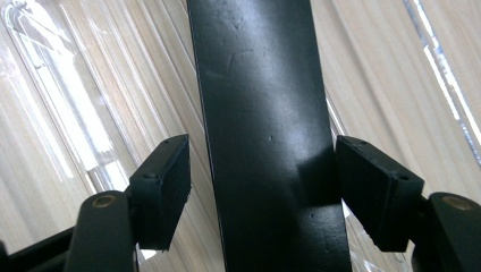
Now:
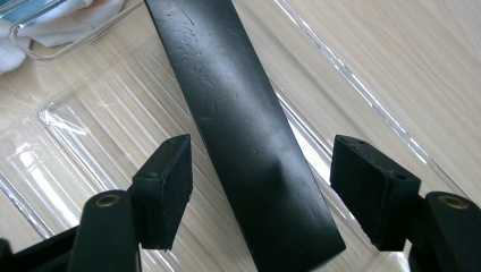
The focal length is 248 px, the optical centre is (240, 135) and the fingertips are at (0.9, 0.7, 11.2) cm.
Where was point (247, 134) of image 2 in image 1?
[267, 113]
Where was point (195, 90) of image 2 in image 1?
[209, 28]
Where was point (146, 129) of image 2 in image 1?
[137, 71]
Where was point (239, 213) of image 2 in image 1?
[226, 217]
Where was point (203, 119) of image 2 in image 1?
[210, 74]
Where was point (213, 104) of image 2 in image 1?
[230, 57]
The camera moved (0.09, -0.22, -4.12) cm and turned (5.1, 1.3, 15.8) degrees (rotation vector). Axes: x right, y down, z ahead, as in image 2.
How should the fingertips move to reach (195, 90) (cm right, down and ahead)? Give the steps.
In image 1: (209, 28)
Lens distortion: small
Without the rotation = (209, 28) rotated by (-5.1, -1.3, -15.8) degrees = (180, 65)
Parallax in y = 65 - 90 = -25 px
Pixels from centre = 65 - 135 = -70 px
Depth = (focal length * move down - pixels from centre * move ahead) / parallax = (248 * (-0.22) - (-70) * (-4.12)) / (-25) = (-54.56 - 288.4) / (-25) = -342.96 / (-25) = 13.7 cm
Right of the camera = (x - centre x) * depth / focal length = (195 - 240) * 13.7 / 248 = -2.5 cm
Down from the camera = (y - centre y) * depth / focal length = (90 - 135) * 13.7 / 248 = -2.5 cm
From the fingertips = (right, down, depth) - fingertips = (-2.5, -2.5, 13.7) - (0.9, 0.7, 11.2) = (-3.4, -3.2, 2.5) cm
Between the fingers? no
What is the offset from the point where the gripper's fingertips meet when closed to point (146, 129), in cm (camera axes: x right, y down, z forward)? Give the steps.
In image 1: (137, 71)
Lens distortion: small
Without the rotation = (137, 71) rotated by (-5.1, -1.3, -15.8) degrees = (121, 124)
Parallax in x = 121 - 146 = -25 px
Pixels from centre = 121 - 240 = -119 px
Depth = (focal length * move right - pixels from centre * move ahead) / parallax = (248 * 0.09 - (-119) * (-4.12)) / (-25) = (22.32 - 490.28) / (-25) = -467.96 / (-25) = 18.7 cm
Right of the camera = (x - centre x) * depth / focal length = (146 - 240) * 18.7 / 248 = -7.1 cm
Down from the camera = (y - centre y) * depth / focal length = (129 - 135) * 18.7 / 248 = -0.5 cm
From the fingertips = (right, down, depth) - fingertips = (-7.1, -0.5, 18.7) - (0.9, 0.7, 11.2) = (-8.0, -1.2, 7.5) cm
Between the fingers? no
